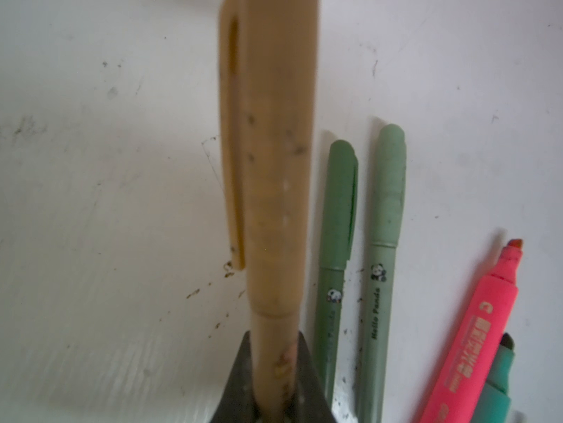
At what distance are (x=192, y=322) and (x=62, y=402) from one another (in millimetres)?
58

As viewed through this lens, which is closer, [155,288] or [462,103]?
[155,288]

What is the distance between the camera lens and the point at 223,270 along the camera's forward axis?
110 millimetres

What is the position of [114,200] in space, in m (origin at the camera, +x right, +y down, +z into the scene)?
(-0.077, -0.005, 0.105)

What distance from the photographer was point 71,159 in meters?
0.104

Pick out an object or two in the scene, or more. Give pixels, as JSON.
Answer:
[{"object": "tan pen", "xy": [265, 183]}]

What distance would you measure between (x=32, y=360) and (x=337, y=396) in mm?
134

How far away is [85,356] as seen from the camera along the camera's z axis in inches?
3.82

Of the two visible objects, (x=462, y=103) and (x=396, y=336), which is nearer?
(x=396, y=336)

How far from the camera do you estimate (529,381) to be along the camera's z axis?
5.29 inches

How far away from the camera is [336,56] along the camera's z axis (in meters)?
0.133

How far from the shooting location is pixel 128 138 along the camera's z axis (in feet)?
0.357

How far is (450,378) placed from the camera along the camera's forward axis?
0.117m

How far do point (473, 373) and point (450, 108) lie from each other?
0.132 meters

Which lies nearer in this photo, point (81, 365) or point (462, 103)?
point (81, 365)

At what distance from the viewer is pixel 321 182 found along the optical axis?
12.3cm

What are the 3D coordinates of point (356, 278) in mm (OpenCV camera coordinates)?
(38, 32, 122)

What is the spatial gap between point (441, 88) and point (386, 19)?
0.165 feet
